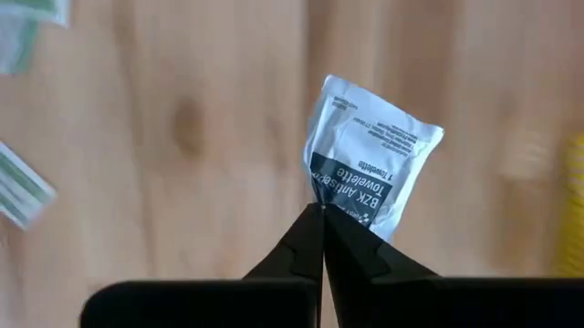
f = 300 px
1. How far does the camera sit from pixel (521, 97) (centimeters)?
18.0 cm
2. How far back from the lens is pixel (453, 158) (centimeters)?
18.7 cm
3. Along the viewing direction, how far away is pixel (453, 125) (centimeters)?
18.1 cm
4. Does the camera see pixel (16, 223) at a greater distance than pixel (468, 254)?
no
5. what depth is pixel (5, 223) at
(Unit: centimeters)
17.3 cm
